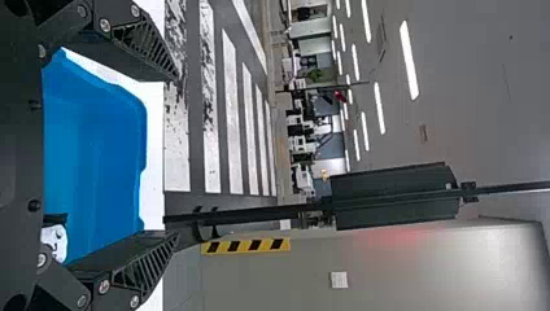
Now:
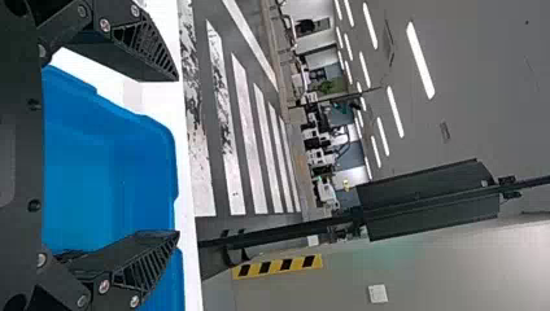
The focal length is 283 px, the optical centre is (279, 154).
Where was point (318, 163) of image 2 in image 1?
[299, 150]
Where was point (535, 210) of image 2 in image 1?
[490, 215]
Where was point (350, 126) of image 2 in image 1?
[335, 117]
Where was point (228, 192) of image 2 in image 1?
[205, 169]
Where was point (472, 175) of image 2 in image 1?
[438, 177]
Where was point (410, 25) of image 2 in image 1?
[404, 24]
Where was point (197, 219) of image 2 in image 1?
[169, 193]
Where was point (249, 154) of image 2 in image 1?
[230, 135]
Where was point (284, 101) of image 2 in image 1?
[272, 85]
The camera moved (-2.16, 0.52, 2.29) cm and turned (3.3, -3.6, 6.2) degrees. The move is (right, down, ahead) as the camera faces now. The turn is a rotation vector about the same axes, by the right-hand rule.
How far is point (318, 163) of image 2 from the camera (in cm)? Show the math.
In image 1: (299, 150)
Lens distortion: small
With the camera's turn undone = (299, 150) rotated by (-3.3, 3.6, -6.2) degrees = (317, 163)
Shift in x = 317 − 318 = -1 px, too small to triangulate
Depth ≈ 908.8 cm
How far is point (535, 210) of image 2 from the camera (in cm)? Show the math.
In image 1: (490, 215)
Lens distortion: small
With the camera's turn undone = (490, 215) rotated by (-3.3, 3.6, -6.2) degrees = (529, 210)
Shift in x = 529 − 535 = -6 px, too small to triangulate
Depth ≈ 250.7 cm
